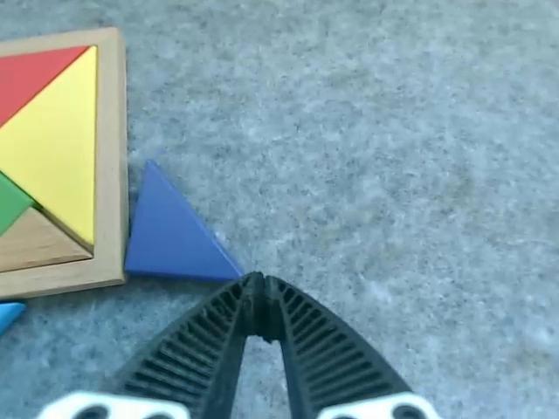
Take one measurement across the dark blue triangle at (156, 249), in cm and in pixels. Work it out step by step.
Actual size ≈ 3.3 cm
Opposite edges: (127, 272), (198, 216)
Size in the image = √((198 − 127)² + (272 − 216)²) = 90 px
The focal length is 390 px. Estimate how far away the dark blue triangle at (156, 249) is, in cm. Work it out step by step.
Depth = focal length × actual size / size in the image = 390 × 3.3 / 90 = 14.3 cm
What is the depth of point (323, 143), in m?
0.175
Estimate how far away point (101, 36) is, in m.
0.187
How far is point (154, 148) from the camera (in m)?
0.174
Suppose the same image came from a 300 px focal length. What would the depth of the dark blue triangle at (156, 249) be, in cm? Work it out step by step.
Depth = focal length × actual size / size in the image = 300 × 3.3 / 90 = 11.0 cm
